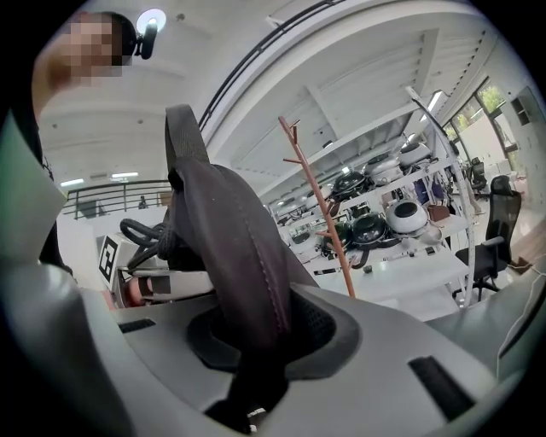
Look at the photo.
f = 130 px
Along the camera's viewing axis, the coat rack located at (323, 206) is 62.4cm out.
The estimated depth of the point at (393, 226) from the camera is 80.3cm.
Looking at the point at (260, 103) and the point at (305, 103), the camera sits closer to the point at (260, 103).
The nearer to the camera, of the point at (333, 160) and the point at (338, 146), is the point at (338, 146).
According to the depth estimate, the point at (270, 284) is 8.2cm from the camera.
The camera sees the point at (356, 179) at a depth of 94.7cm.
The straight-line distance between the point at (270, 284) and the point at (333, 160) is 146.3cm.
